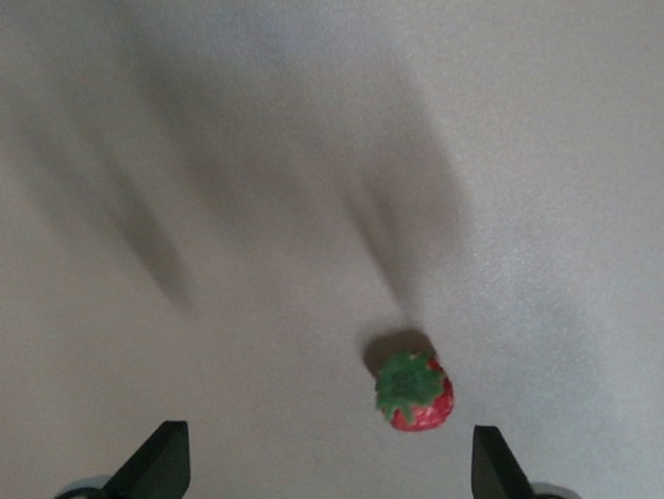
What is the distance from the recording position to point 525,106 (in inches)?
6.49

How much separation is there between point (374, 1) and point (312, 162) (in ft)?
0.186

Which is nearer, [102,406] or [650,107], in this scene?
[650,107]

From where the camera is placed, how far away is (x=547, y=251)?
0.182 metres

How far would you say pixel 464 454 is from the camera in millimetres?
217

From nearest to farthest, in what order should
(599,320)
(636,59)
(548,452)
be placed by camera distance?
(636,59), (599,320), (548,452)

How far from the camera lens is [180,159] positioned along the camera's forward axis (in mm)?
183

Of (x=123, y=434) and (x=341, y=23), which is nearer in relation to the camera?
(x=341, y=23)

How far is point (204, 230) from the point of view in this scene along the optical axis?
7.52 inches

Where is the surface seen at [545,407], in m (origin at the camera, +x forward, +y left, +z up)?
(0.205, -0.095, -0.070)

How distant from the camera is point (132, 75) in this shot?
0.174 metres

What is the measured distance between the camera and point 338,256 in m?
0.190

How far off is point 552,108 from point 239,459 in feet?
0.664

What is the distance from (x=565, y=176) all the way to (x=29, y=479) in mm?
284

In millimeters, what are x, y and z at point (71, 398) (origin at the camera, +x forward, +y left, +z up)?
(224, 119, -69)

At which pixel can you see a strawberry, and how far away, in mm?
[413,395], 189 mm

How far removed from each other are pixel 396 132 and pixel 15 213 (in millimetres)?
151

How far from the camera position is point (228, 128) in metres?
0.177
